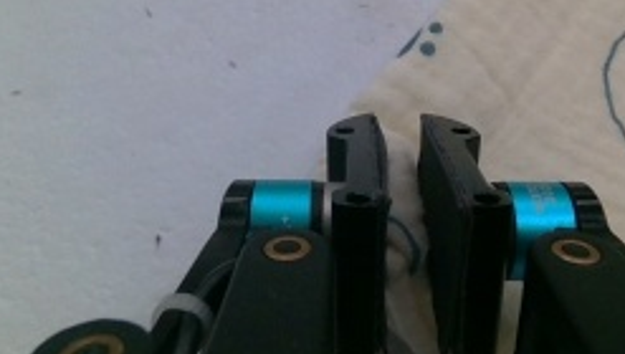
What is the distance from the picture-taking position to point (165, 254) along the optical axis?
117 millimetres

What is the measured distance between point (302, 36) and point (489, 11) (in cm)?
4.8

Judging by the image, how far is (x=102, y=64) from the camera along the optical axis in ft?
0.47

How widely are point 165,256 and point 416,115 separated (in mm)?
59

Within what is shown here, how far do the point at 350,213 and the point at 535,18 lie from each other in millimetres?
83

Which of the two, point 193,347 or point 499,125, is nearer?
point 193,347

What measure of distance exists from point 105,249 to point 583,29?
118 mm

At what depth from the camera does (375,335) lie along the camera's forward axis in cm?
8.1

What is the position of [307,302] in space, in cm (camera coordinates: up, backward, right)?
(-1.4, -6.1, 0.0)

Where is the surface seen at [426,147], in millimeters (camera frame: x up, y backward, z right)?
(5, -94, 20)

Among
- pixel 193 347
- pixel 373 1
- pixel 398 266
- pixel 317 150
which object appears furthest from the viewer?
pixel 373 1

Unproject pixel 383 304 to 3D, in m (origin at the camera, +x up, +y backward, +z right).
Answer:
(-0.018, -0.081, 0.010)

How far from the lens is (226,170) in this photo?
12.5 cm

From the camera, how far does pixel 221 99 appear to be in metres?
0.14

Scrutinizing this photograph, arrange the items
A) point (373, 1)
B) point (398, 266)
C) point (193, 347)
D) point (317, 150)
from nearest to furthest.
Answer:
point (193, 347), point (398, 266), point (317, 150), point (373, 1)

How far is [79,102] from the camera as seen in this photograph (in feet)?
0.45

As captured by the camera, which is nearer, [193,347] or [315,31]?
[193,347]

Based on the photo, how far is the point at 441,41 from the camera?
12.4 cm

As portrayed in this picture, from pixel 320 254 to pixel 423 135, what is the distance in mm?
37

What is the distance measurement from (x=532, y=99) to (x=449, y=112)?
18 mm

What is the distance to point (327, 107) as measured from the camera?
130mm

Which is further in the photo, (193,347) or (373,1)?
(373,1)

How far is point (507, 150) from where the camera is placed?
102 millimetres
